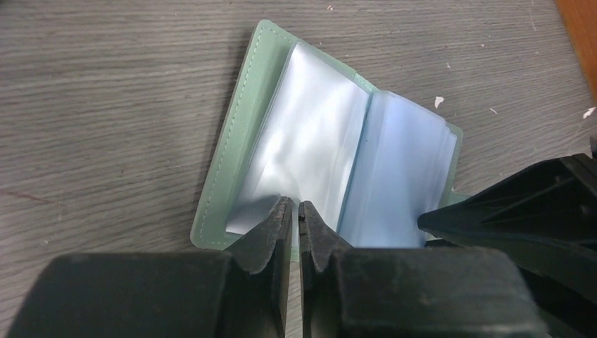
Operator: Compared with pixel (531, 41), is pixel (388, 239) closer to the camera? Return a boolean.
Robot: True
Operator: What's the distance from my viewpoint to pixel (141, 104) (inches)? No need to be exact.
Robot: The depth is 5 inches.
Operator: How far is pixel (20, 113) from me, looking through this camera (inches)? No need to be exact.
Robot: Roughly 4 inches from the viewpoint.
